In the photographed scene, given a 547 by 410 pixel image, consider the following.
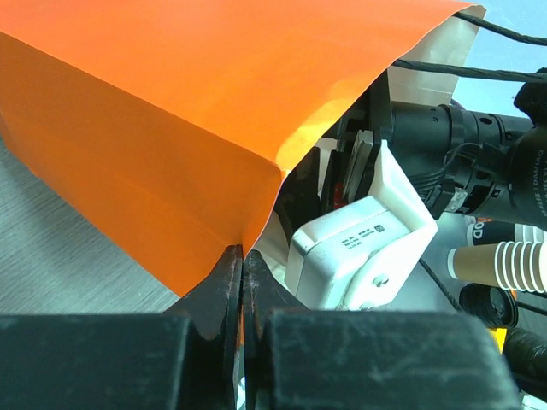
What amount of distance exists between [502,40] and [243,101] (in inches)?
28.58

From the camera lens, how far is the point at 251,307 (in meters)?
0.083

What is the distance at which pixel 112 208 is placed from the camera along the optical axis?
19.0 cm

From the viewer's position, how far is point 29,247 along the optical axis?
291 millimetres

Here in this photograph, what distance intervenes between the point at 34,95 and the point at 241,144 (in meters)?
0.133

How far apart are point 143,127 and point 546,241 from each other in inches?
31.58

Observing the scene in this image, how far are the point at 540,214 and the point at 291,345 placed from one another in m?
0.178

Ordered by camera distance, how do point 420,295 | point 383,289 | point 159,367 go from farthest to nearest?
point 420,295 → point 383,289 → point 159,367

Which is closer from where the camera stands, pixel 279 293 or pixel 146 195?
pixel 279 293

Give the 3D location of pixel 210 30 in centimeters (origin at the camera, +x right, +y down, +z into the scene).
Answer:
(-2.7, -7.3, 15.3)

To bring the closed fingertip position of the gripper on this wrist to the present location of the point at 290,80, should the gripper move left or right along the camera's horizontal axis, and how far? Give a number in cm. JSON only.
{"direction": "right", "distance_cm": 1.9}

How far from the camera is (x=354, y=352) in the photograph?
3.3 cm

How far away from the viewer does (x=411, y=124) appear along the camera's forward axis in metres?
0.191

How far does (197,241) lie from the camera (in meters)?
0.155

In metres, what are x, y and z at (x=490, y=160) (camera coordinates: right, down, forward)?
(0.105, -0.022, 0.188)

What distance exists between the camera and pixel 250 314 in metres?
0.078

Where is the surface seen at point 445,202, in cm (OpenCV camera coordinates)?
(8.7, -0.1, 19.3)

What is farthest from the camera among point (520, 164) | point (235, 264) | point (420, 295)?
point (420, 295)

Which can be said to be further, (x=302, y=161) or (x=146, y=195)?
(x=302, y=161)

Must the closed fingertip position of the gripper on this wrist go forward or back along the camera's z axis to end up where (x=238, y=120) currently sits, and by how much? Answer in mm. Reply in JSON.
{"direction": "back", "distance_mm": 27}

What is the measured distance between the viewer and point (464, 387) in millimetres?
31

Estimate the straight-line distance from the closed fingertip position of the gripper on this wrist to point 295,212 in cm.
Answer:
9.1

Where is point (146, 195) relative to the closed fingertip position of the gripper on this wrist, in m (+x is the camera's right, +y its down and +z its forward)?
(-0.043, -0.023, 0.012)

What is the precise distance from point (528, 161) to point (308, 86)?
0.364 ft

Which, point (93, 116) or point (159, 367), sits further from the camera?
point (93, 116)

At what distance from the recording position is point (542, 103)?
0.189 meters

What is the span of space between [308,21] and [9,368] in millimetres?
161
